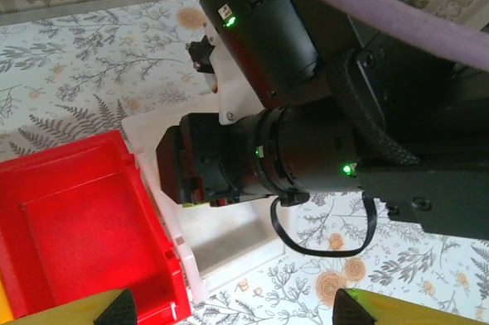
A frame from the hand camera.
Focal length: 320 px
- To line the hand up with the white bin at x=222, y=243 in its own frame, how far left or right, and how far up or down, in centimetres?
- Left: 0.9 cm; down: 14.1 cm.
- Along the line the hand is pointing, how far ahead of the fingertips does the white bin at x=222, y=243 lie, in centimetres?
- 22.6 cm.
